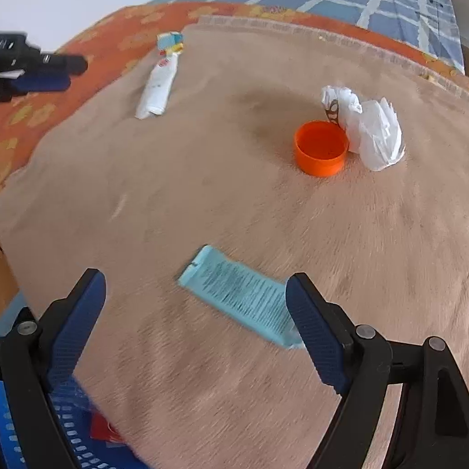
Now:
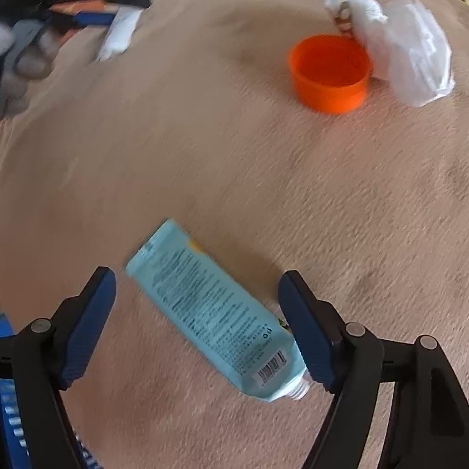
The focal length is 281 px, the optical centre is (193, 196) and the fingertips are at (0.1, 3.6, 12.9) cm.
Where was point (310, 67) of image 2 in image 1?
[307, 144]
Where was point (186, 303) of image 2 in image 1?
[233, 295]
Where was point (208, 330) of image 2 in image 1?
[253, 308]
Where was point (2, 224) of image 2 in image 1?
[40, 245]
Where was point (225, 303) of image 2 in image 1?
[261, 288]
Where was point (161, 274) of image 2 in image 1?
[208, 280]
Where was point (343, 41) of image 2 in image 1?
[331, 125]
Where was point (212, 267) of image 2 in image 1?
[247, 269]
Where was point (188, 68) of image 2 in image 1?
[216, 136]
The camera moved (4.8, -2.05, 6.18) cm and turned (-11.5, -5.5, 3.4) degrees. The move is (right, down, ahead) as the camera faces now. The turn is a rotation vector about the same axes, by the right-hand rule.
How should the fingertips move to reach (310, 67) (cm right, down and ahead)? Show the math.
Match in image 1: (307, 144)
Lens distortion: too large to triangulate
Depth ≈ 14.2 cm
Right of the camera ≈ 6.9 cm
Down from the camera ≈ -7.6 cm
From the fingertips = (right, down, depth) − fingertips = (6.9, -7.6, 14.2) − (0.1, 3.6, 12.9) = (6.8, -11.2, 1.3) cm
Between the fingers? no
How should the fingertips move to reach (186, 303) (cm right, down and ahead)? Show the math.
Match in image 1: (233, 295)
Lens distortion: small
With the camera's turn undone = (233, 295) rotated by (11.5, 5.5, -3.4) degrees = (262, 233)
Parallax in x = 262 − 186 = 76 px
Pixels from centre = 262 − 193 = 69 px
Depth = (focal length × move right − pixels from centre × move ahead) ÷ parallax = (281 × 4.8 − 69 × 6.18) ÷ 76 = (1348.8 − 426.42) ÷ 76 = 922.38 ÷ 76 = 12.1 cm
Right of the camera ≈ -0.3 cm
Down from the camera ≈ 4.9 cm
From the fingertips = (right, down, depth) − fingertips = (-0.3, 4.9, 12.1) − (0.1, 3.6, 12.9) = (-0.4, 1.3, -0.8) cm
Between the fingers? maybe
